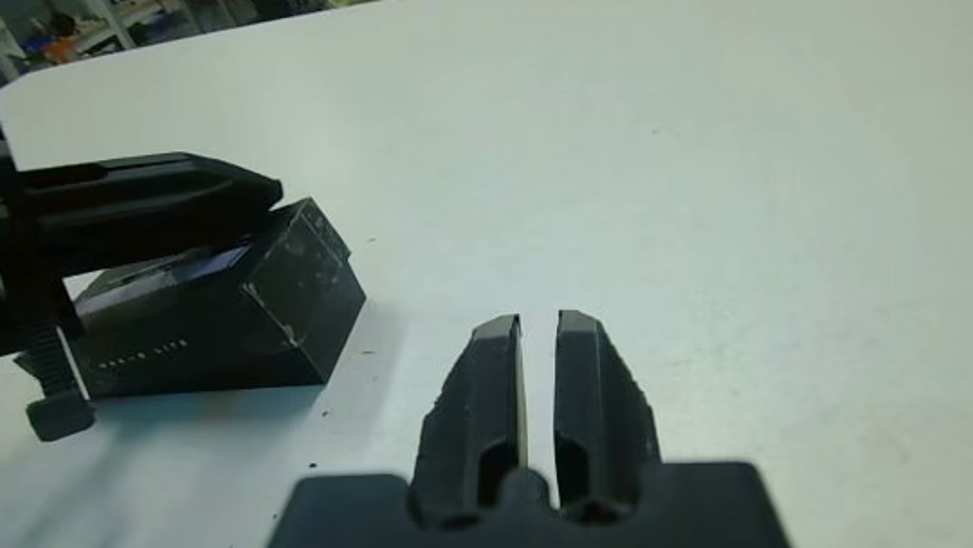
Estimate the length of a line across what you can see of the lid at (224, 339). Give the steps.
Real size ~ 5.0 cm
Edges: (193, 253), (242, 388)
Size in the image = sqrt((242 - 193)**2 + (388 - 253)**2) = 144 px
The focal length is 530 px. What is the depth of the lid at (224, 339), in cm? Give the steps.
Distance from the camera = focal length * real size / size in the image = 530 * 5.0 / 144 = 18.4 cm
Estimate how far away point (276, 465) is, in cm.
16.9
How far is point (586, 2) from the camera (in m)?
0.47
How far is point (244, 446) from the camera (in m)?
0.18
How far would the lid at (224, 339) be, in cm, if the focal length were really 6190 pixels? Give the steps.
Distance from the camera = focal length * real size / size in the image = 6190 * 5.0 / 144 = 214.9 cm
